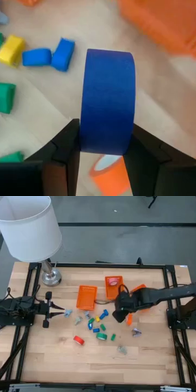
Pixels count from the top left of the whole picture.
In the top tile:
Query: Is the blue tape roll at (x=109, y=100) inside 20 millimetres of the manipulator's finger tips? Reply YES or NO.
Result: NO
